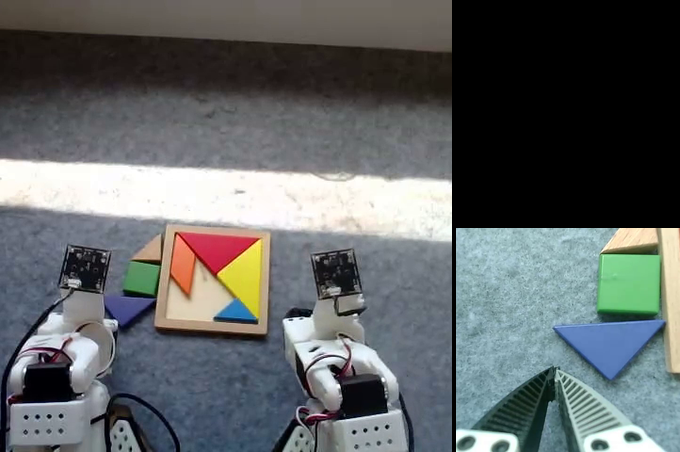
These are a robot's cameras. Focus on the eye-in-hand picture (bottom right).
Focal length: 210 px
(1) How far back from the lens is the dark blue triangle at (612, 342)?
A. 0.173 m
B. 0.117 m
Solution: B
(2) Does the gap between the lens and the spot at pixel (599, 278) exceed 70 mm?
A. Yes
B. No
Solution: A
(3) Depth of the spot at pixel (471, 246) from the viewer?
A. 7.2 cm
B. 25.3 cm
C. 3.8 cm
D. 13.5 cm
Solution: D
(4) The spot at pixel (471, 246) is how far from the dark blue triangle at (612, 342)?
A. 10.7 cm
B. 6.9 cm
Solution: A
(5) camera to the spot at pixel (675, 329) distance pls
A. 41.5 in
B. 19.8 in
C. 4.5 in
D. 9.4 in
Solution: C
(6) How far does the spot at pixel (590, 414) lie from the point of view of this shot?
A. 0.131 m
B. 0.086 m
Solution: B
